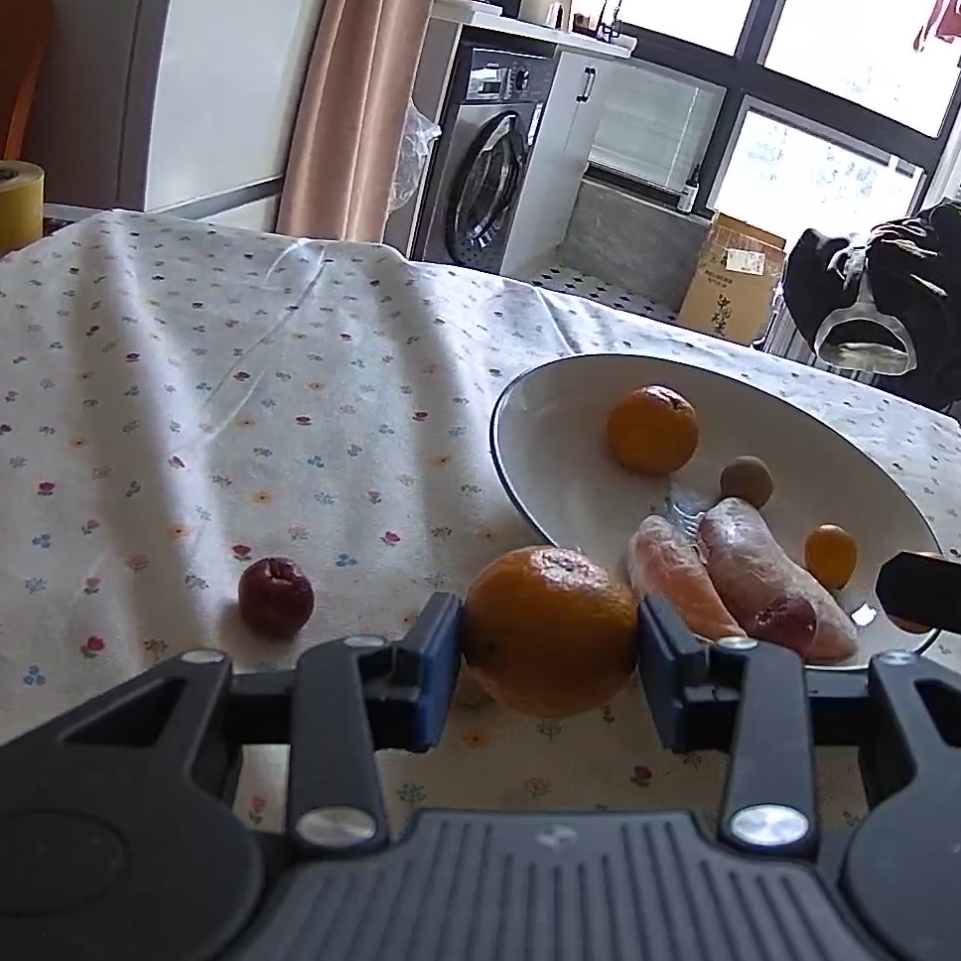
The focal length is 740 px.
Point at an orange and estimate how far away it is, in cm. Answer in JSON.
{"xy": [547, 621], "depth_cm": 12.8}
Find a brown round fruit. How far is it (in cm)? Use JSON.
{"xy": [746, 478], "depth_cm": 32.8}
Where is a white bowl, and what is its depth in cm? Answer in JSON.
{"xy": [558, 469], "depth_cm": 30.8}
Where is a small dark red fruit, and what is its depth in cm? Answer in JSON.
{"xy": [276, 595], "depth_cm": 20.5}
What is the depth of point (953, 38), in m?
1.67
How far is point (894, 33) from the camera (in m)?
2.16
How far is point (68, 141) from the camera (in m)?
0.78
